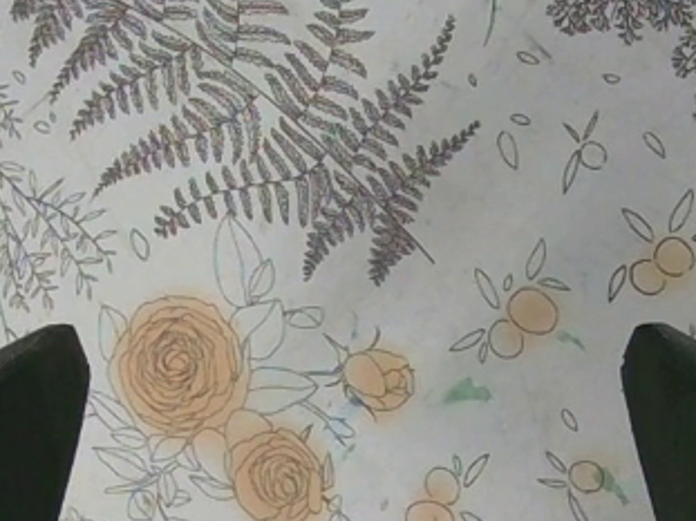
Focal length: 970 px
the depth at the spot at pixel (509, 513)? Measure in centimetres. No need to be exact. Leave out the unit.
25
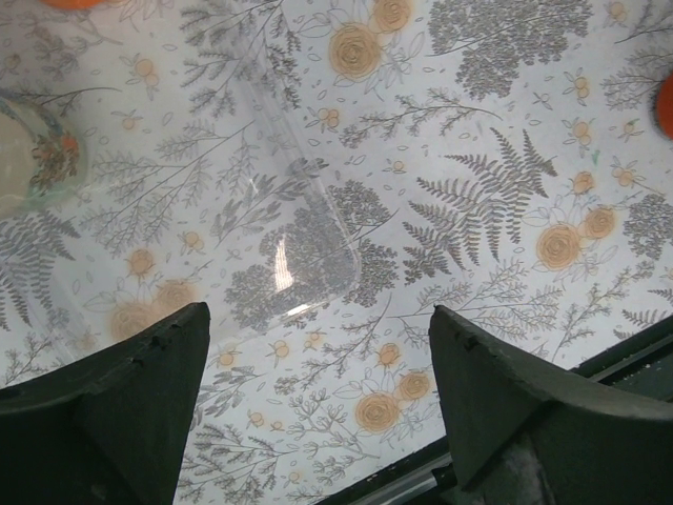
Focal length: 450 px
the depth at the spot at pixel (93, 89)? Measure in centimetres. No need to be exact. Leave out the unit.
33
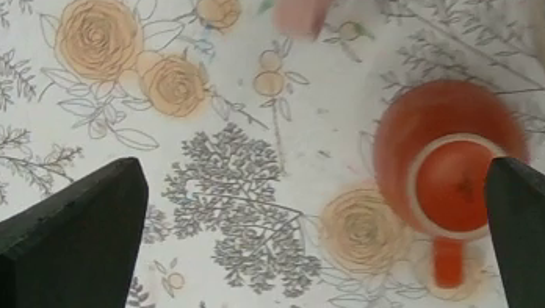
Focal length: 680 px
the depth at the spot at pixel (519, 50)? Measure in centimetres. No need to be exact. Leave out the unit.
28
